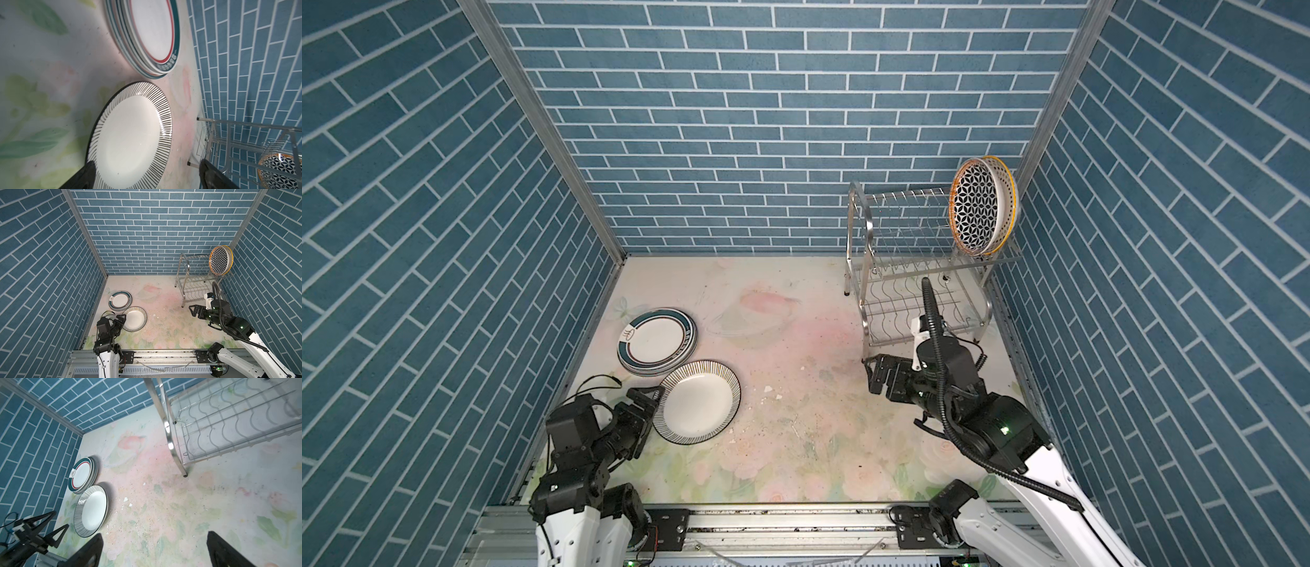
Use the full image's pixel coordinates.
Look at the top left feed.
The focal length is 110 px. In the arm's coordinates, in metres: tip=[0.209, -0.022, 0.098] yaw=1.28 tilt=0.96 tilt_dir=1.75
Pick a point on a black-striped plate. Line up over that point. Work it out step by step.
Black-striped plate: pixel (130, 135)
Spot straight below the gripper: (96, 135)
Offset right in the image ≈ 0.065 m
Offset up in the image ≈ -0.022 m
Image right, in the arm's axes = (cos(yaw), sin(yaw)) = (cos(1.28), sin(1.28)) = (0.287, 0.958)
Image up, in the arm's axes = (-sin(yaw), cos(yaw)) = (-0.958, 0.287)
Move = offset right × image right + offset up × image up = 0.065 × (0.287, 0.958) + (-0.022) × (-0.958, 0.287) = (0.040, 0.056) m
Goal = tip + move = (0.209, -0.022) + (0.040, 0.056) = (0.249, 0.034) m
Distance to move = √(0.040² + 0.056²) = 0.069 m
Lined up to begin with (within 0.02 m)? 0.069 ≥ 0.02, so no
